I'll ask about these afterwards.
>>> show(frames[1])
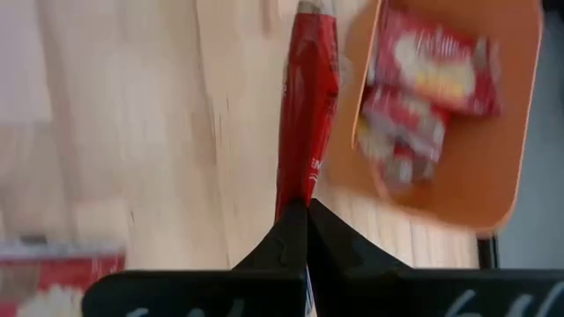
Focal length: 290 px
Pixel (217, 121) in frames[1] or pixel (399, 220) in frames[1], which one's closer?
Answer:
Pixel (217, 121) in frames[1]
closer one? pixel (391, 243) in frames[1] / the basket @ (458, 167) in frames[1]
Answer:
The basket @ (458, 167) in frames[1]
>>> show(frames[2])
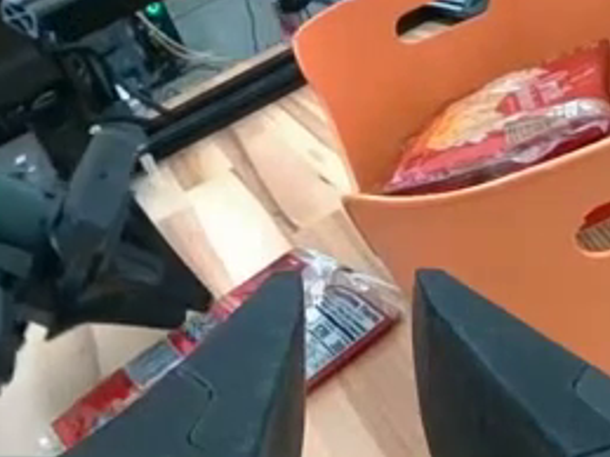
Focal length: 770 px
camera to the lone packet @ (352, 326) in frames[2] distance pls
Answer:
37.7 cm
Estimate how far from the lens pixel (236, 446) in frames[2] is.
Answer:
6.2 cm
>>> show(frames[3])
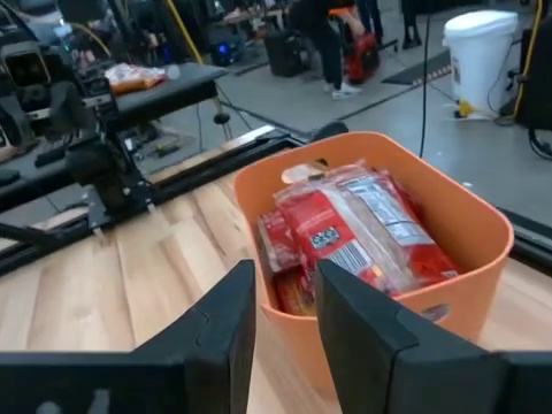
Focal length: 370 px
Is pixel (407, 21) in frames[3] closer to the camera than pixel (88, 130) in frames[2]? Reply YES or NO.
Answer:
NO
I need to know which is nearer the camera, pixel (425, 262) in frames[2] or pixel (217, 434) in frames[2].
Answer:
Pixel (217, 434) in frames[2]
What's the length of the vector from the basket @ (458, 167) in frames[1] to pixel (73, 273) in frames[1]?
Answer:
40.6 cm
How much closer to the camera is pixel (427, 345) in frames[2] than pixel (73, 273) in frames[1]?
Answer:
13.1 cm
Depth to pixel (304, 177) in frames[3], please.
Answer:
42.0 cm
